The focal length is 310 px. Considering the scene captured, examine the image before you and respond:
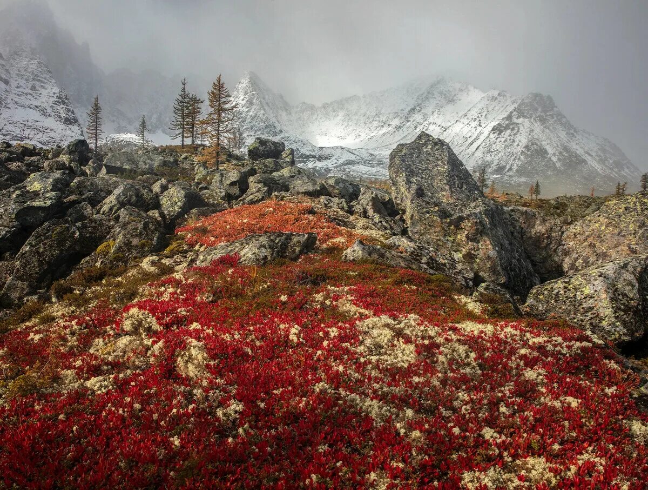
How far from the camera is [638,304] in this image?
12.1 metres

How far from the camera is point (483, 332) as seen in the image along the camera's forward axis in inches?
450

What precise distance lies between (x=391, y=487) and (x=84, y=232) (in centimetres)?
2617

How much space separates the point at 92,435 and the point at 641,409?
13.0 m

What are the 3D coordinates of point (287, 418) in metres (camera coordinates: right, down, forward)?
(-0.89, 4.22, 7.65)

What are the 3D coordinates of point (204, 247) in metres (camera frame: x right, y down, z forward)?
(-8.73, 0.18, 22.89)

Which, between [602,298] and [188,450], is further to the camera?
[602,298]

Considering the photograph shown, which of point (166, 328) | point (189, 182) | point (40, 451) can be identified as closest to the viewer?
point (40, 451)

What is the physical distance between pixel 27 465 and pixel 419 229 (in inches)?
945

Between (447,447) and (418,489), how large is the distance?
4.18 ft

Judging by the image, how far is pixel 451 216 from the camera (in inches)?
982

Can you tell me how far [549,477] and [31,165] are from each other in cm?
6764

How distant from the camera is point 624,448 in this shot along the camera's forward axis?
6.71 metres

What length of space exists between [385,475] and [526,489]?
2686mm

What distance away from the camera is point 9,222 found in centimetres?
2420

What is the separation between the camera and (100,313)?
42.0ft

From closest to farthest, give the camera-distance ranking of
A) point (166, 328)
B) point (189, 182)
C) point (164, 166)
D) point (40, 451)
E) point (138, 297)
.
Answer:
point (40, 451), point (166, 328), point (138, 297), point (189, 182), point (164, 166)

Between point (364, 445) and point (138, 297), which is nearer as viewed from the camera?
point (364, 445)

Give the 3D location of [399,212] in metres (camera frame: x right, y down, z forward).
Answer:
(8.03, -3.42, 33.44)

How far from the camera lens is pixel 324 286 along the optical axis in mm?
15383

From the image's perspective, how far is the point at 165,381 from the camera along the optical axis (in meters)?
8.84

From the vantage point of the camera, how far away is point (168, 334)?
11.2 m

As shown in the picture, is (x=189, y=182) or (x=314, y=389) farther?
(x=189, y=182)
